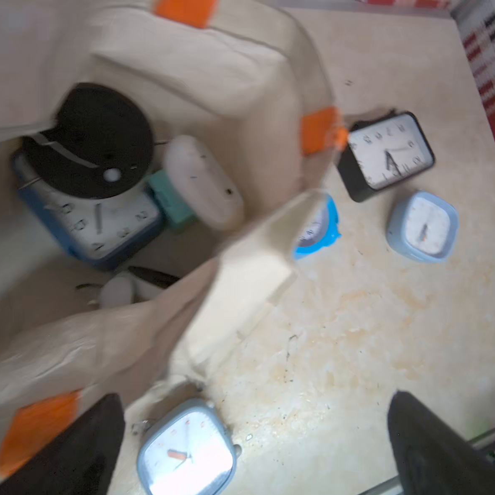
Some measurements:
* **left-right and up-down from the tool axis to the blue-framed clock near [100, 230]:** 17 cm left and 4 cm down.
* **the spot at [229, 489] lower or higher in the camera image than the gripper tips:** Lower.
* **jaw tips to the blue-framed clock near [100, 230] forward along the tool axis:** 23 cm.
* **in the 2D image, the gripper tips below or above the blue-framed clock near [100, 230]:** Below.
